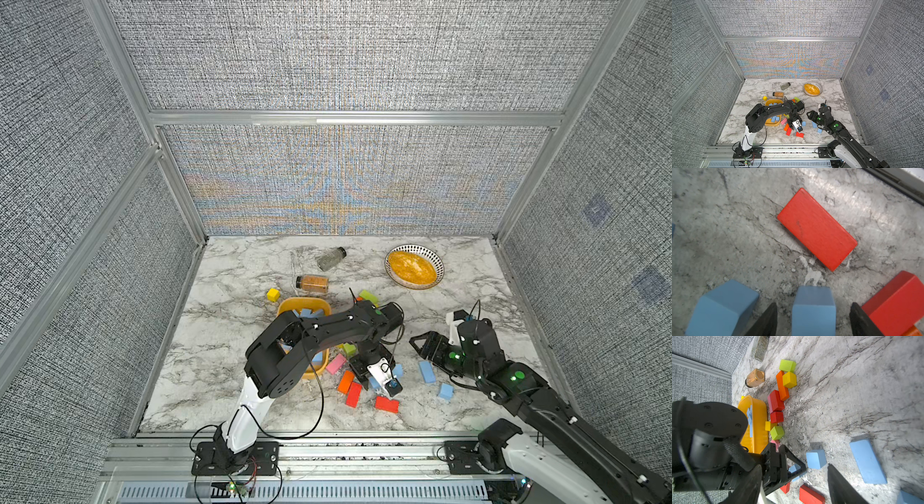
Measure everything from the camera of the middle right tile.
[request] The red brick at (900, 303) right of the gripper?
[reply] yes
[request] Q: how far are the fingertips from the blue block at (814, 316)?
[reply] 19 mm
